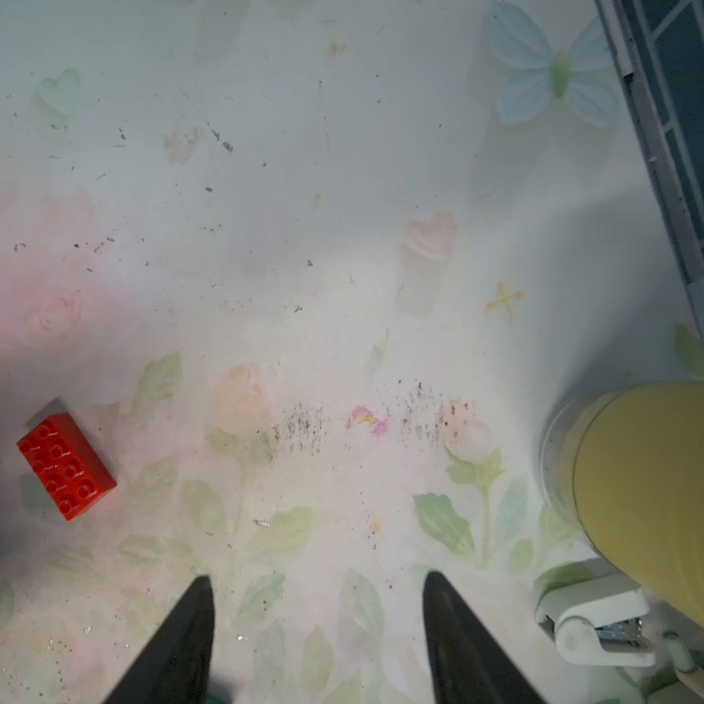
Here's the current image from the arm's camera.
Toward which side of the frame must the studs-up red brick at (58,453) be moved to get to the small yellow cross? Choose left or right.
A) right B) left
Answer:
A)
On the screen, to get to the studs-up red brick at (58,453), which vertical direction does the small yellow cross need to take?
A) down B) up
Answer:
A)
